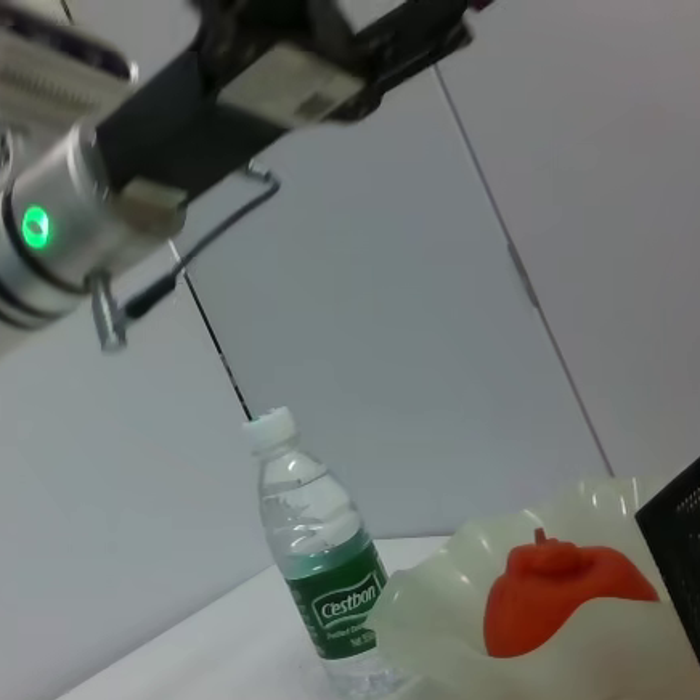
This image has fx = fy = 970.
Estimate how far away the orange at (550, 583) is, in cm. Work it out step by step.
Real size ≈ 7.4 cm
Edges: (486, 610), (622, 554)
Apparent size = sqrt((622 - 486)^2 + (610 - 554)^2) = 147 px
Depth = focal length * real size / apparent size = 970 * 7.4 / 147 = 48.8 cm
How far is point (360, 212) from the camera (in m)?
0.77
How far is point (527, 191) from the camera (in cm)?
64.2
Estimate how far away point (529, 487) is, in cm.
74.5
